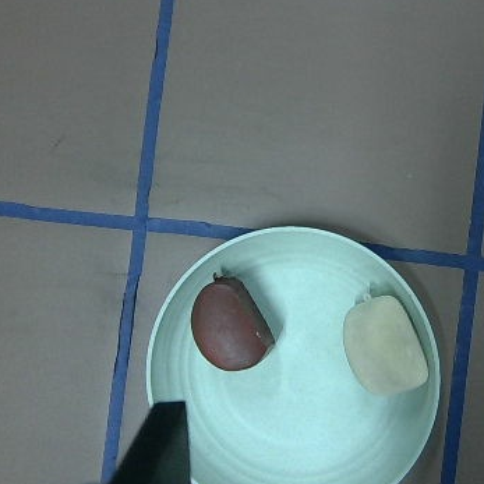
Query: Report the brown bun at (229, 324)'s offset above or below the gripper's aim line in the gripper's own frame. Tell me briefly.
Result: Go 6.5 centimeters down.
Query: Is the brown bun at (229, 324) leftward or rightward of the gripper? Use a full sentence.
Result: In this image, the brown bun at (229, 324) sits on the gripper's left.
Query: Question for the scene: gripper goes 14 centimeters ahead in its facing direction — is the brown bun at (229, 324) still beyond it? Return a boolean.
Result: True
